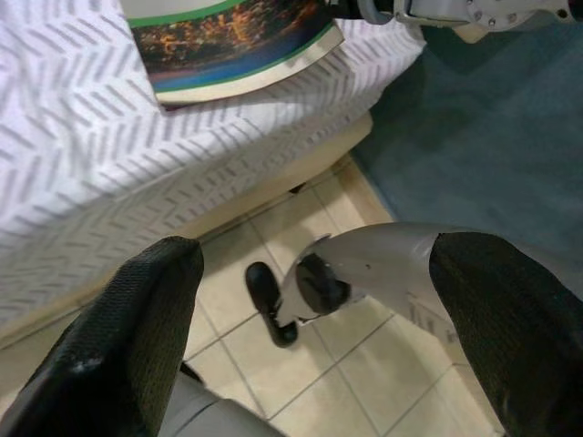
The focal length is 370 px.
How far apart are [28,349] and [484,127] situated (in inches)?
33.00

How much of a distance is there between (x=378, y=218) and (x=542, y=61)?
0.477 meters

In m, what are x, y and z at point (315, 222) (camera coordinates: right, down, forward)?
(0.055, 0.008, 0.871)

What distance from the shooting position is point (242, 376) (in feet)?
2.392

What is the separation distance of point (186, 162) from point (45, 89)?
0.425ft

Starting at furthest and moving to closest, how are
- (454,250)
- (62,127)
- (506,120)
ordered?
(506,120), (62,127), (454,250)

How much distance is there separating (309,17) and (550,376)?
0.414 metres

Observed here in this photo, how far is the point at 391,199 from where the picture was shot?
0.859 metres

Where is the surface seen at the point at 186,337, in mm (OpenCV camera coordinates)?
(-27, 30, 93)

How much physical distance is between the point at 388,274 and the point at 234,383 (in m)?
0.491

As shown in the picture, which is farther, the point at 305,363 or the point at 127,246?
the point at 305,363

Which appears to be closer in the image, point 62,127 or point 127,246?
point 62,127

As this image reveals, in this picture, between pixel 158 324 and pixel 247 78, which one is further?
pixel 247 78

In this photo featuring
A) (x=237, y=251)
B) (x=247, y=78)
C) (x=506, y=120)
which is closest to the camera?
(x=247, y=78)

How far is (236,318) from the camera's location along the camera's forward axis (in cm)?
74.8

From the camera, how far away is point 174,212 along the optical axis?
0.470m

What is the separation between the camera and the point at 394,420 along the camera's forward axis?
33.14 inches

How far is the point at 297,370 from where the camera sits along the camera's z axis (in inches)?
30.57

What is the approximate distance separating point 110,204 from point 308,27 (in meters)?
0.274

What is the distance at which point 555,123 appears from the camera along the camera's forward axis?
1.695 feet

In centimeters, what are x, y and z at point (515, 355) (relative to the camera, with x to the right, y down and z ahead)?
(4.1, 2.5, 6.7)

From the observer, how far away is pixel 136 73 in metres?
0.337

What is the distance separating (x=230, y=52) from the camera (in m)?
0.366
